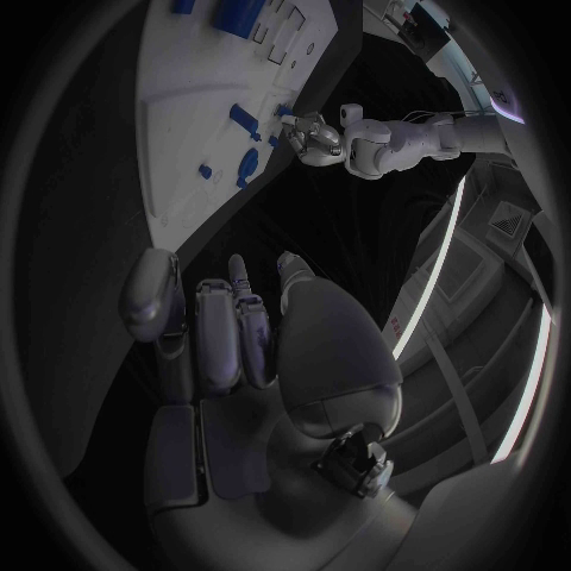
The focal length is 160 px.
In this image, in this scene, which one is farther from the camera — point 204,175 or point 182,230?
point 182,230

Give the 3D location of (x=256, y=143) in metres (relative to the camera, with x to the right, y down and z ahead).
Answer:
(-0.051, -0.237, 0.284)

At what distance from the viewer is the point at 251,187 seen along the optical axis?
45.6cm

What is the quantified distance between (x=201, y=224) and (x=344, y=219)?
27.48 inches

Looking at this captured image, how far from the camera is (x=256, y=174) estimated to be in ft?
1.350

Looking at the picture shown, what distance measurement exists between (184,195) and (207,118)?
8.3 cm

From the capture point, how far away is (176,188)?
0.492ft

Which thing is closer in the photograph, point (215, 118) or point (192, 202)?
point (215, 118)

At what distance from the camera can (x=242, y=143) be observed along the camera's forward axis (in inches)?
9.27

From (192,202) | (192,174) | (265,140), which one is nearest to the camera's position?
(192,174)

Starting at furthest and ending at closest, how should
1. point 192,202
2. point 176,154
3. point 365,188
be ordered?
1. point 365,188
2. point 192,202
3. point 176,154

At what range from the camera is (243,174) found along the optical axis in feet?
1.008

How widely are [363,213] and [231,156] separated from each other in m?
0.767

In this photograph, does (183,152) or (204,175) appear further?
(204,175)

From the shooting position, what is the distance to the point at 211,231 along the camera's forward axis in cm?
37.2

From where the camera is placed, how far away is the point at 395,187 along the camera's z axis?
0.757m

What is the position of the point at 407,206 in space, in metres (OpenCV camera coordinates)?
(0.839, -0.417, 0.819)

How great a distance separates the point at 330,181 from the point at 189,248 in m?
0.706

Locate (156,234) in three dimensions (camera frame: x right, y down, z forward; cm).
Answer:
(-16.5, -5.3, 17.2)

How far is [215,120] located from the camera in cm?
13.4

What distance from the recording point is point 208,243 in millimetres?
406

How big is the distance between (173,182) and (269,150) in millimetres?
326

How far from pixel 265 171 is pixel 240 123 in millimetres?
382
